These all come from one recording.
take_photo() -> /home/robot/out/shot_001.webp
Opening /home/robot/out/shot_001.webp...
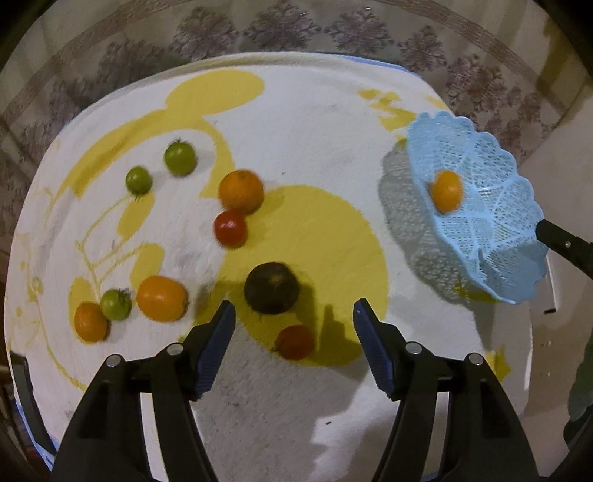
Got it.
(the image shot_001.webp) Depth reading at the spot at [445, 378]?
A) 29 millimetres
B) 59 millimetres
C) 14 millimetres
B
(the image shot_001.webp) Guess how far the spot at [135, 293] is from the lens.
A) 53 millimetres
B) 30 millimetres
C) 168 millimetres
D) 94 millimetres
C
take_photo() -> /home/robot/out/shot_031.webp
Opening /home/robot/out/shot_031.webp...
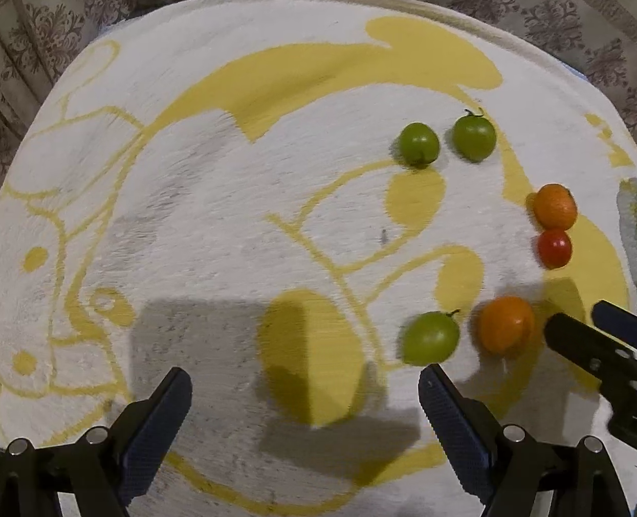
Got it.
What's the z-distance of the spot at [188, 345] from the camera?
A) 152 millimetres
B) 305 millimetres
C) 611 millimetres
A
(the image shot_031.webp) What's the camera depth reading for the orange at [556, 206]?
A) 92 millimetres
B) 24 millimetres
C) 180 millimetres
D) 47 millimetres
C
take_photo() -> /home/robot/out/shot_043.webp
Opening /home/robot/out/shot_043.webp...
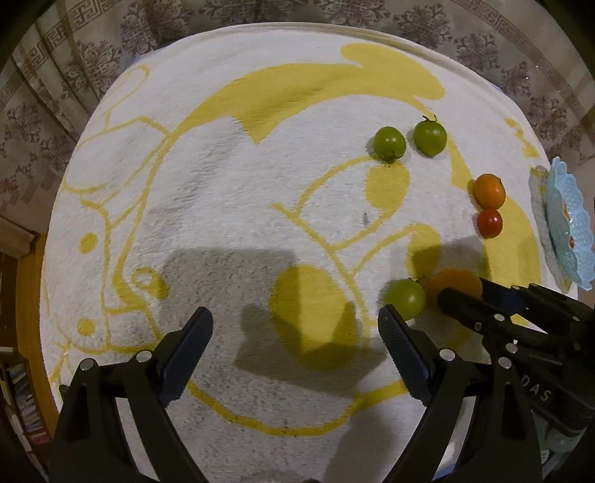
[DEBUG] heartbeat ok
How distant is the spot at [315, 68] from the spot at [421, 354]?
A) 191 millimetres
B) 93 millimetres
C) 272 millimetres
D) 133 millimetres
C
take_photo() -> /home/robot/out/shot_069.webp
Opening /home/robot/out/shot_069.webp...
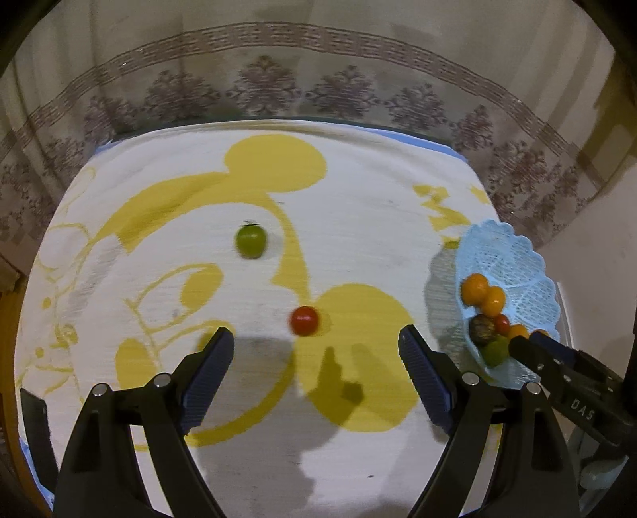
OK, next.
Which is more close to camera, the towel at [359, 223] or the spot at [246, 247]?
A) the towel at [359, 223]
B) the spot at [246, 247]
B
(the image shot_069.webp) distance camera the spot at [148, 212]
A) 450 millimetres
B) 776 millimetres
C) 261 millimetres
C
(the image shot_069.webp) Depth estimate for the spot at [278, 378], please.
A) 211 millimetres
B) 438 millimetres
A
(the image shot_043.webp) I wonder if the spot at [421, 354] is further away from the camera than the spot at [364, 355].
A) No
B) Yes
A
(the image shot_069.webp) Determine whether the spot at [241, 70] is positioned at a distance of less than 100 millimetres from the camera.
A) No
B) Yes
A
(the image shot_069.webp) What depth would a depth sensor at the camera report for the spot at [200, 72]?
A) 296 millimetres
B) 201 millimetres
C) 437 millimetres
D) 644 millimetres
A
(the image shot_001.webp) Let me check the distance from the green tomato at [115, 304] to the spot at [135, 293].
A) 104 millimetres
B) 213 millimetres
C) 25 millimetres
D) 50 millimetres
C
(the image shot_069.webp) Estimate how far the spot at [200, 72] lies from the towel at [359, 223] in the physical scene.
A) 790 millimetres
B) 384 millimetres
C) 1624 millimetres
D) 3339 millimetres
B
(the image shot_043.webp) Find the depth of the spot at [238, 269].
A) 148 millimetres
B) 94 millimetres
A
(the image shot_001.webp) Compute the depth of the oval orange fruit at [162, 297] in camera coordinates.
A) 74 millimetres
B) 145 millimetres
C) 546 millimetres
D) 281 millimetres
B
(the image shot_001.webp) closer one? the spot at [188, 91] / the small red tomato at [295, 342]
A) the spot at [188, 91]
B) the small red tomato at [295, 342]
B
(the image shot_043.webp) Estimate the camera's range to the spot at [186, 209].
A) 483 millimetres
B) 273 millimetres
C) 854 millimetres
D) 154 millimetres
D
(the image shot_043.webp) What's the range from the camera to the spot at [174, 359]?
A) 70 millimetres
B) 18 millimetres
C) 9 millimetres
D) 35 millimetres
A
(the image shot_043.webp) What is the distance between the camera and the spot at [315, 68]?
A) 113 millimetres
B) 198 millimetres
B
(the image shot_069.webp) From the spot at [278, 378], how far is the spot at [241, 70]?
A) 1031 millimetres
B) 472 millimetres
B
